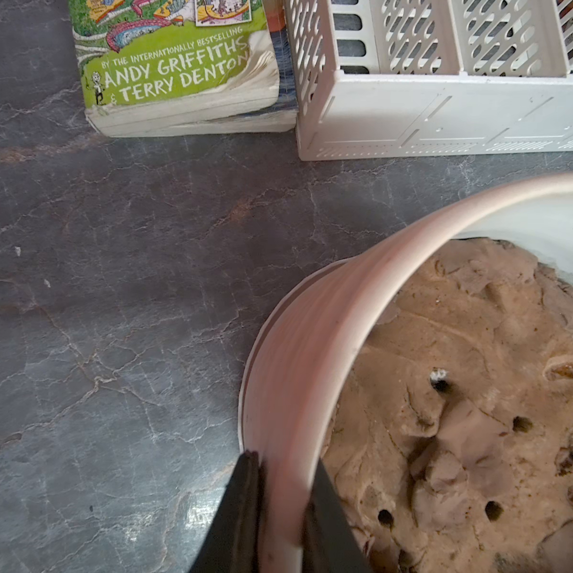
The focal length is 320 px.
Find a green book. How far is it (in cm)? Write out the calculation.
Pixel: (176, 60)
Edge pixels: (80, 70), (272, 43)
Apparent size = sqrt((272 - 80)^2 + (70 - 43)^2) = 194 px
Actual size ≈ 12.7 cm
Distance from the camera = focal length * actual size / apparent size = 320 * 12.7 / 194 = 20.9 cm
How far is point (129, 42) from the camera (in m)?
0.214
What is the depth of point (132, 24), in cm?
21.6
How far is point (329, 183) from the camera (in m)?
0.270
